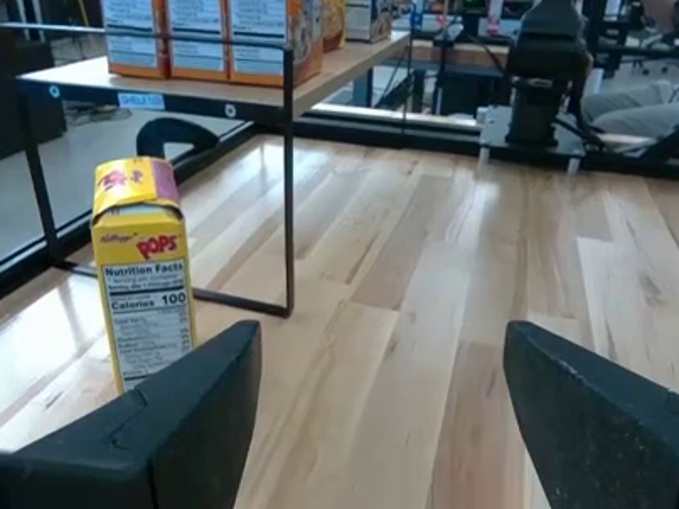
Q: Which one is less deep in the scene, point (226, 214) or point (32, 194)?
A: Point (226, 214) is in front.
Q: Which one is less deep in the scene, point (196, 85) or point (590, 452)?
A: Point (590, 452) is in front.
Q: Which one is less deep in the scene, point (83, 123) or point (317, 48)?
A: Point (317, 48) is in front.
Q: what is distance of point (41, 196) to the camera
A: About 16 in from the camera.
